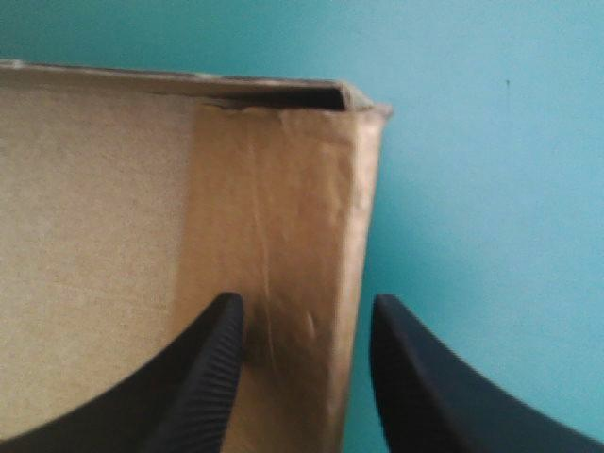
The camera is separated from the point at (508, 253) by 20.6cm.
The estimated distance from the point at (108, 225) to the point at (438, 432) is 18.0cm.
The distance of the point at (365, 368) from the point at (323, 74) is about 13.8cm.
